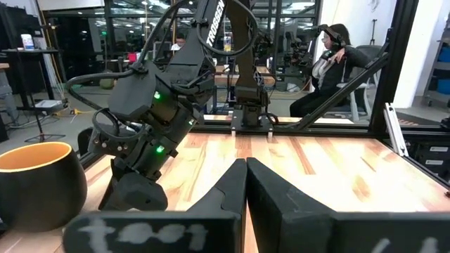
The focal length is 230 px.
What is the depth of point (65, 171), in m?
0.309
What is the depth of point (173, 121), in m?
0.311
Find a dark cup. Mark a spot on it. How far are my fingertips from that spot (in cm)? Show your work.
Where the fingertips would meet: pixel (247, 168), depth ≈ 11.0 cm
Dark cup: pixel (43, 178), depth ≈ 28.5 cm
Forward = object depth - fingertip depth = 28.5 - 11.0 = 17.5 cm
Right of the fingertips ≈ -24.2 cm
Down from the fingertips ≈ 4.4 cm
Distance = √(forward² + right² + down²) = √(17.5² + (-24.2)² + 4.4²) = 30.2 cm
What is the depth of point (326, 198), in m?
0.401
